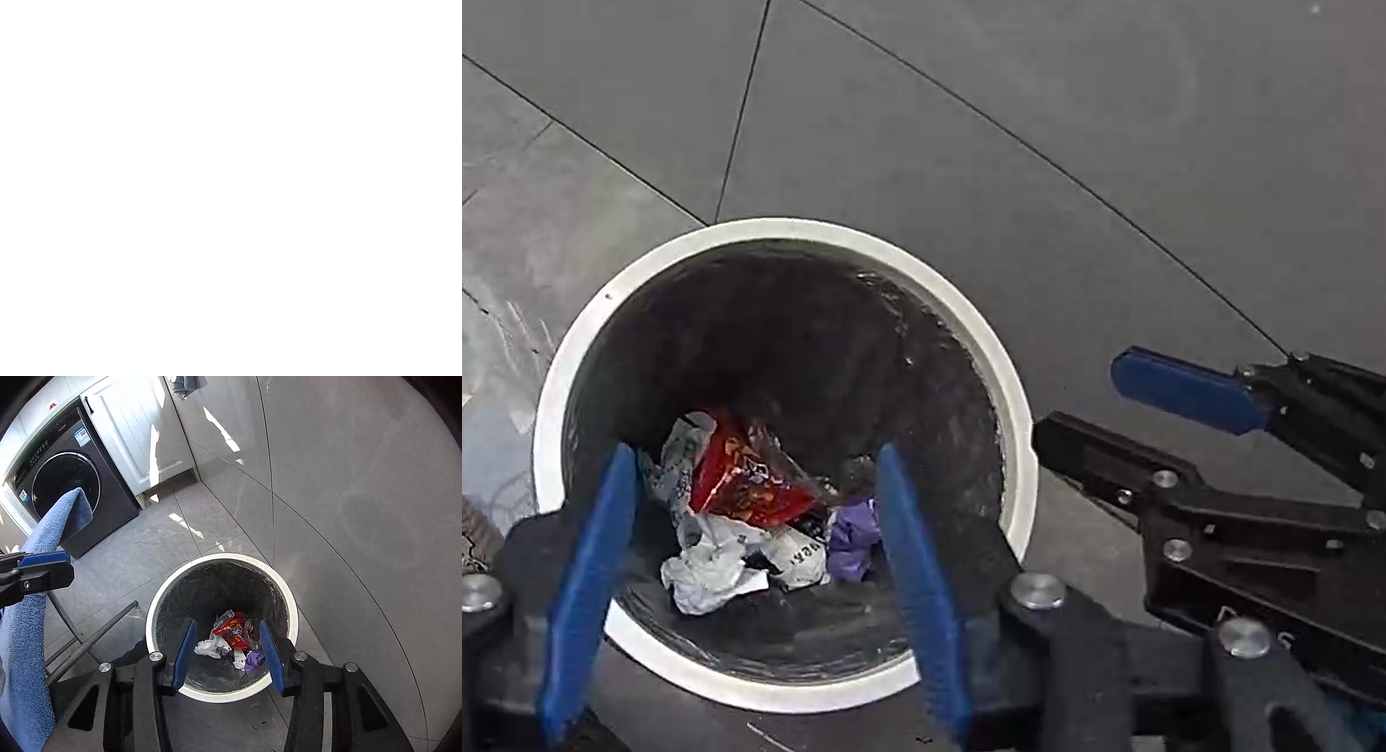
Q: Which has the larger distance to the camera, the white-rimmed trash bin @ (579, 366) or the red snack wrapper @ (750, 475)?
A: the red snack wrapper
Q: Under 90 cm from the camera, the purple wrapper @ (852, 532)?
A: yep
Q: Depth to the crumpled white tissue @ (701, 574), please. Report lengths in cm.
A: ~45.7 cm
Q: By what amount is pixel (713, 436) deeper than pixel (1136, 35) (cm)?
A: ~16.3 cm
